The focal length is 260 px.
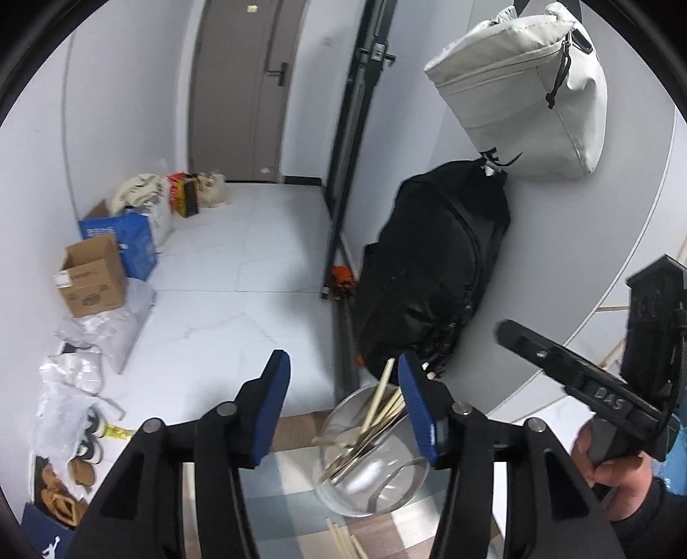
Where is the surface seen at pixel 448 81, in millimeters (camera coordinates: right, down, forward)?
(113, -226, 198)

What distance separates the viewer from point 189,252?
48.91 inches

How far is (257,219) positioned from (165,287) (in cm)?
79.8

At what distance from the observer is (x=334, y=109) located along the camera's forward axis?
1811mm

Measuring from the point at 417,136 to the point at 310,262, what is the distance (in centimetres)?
85.6

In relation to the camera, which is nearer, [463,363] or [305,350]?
[463,363]

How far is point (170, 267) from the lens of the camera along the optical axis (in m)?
1.127

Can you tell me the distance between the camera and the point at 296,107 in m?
1.747

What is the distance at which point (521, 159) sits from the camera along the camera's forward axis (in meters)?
0.237

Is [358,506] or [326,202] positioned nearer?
[358,506]

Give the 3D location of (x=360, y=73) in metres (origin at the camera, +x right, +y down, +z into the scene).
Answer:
(0.123, -1.491, 1.339)

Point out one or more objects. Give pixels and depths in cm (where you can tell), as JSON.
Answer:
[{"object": "clear glass jar", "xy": [369, 463]}, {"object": "white bag", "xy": [524, 90]}, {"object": "tripod leg", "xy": [343, 194], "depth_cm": 84.7}, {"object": "black backpack", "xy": [433, 266], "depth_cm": 37.6}, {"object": "blue box", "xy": [124, 241], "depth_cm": 78.7}]

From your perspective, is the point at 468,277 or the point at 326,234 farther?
the point at 326,234

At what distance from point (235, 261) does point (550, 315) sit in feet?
4.248

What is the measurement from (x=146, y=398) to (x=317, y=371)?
0.622 m

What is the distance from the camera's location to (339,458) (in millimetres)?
190

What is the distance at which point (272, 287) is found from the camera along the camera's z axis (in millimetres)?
1172

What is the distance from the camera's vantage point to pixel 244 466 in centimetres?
6.5
